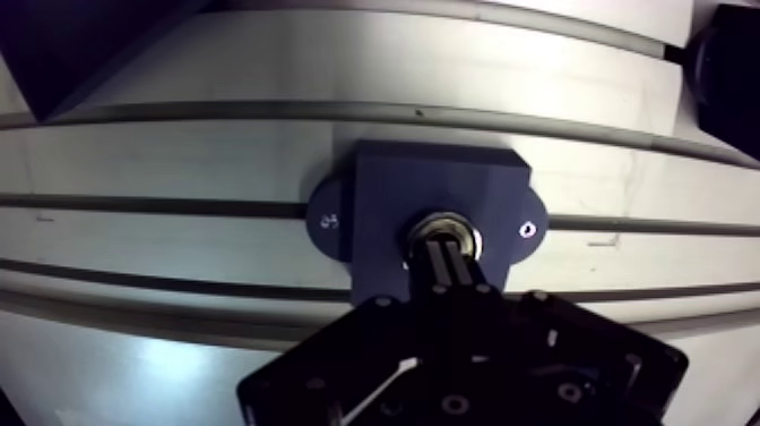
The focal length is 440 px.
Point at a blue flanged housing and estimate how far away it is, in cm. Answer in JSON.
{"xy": [385, 193], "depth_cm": 17.9}
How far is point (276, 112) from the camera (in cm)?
19.5
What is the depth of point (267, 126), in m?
0.19
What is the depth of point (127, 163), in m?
0.20
